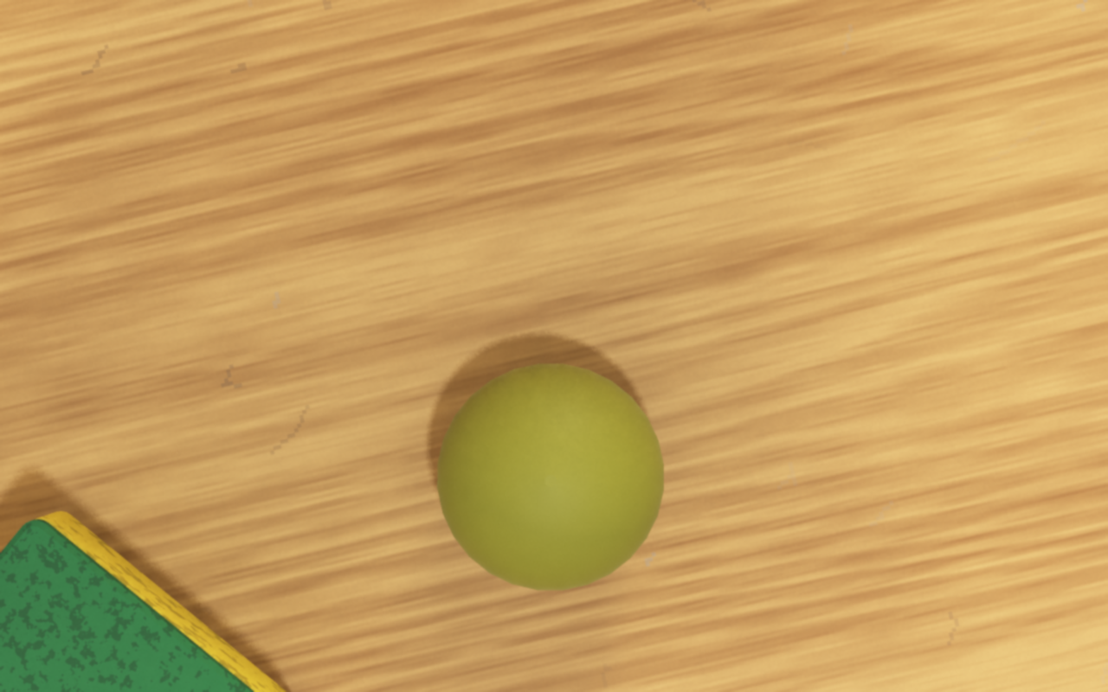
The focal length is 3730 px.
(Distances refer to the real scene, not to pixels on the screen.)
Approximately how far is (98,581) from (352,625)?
5.6 centimetres

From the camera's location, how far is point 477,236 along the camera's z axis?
2.205ft

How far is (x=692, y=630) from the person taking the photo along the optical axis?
0.672 m

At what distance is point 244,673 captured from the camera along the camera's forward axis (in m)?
0.652

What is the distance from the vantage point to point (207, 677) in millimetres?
636

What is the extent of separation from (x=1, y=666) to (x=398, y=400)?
0.088 meters

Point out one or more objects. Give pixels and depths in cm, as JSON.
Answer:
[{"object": "ball", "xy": [550, 477], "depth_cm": 63.2}]

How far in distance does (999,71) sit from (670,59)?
0.059 meters

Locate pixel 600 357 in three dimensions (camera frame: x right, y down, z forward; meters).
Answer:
(0.008, 0.002, 0.672)

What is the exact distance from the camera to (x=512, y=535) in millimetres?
636

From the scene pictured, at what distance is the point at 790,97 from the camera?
0.672 metres

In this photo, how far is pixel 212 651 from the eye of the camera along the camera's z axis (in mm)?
647

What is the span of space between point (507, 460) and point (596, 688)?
59 millimetres

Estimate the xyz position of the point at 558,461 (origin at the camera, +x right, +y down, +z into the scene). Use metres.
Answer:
(0.001, 0.020, 0.633)

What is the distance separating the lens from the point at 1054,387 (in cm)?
67.2
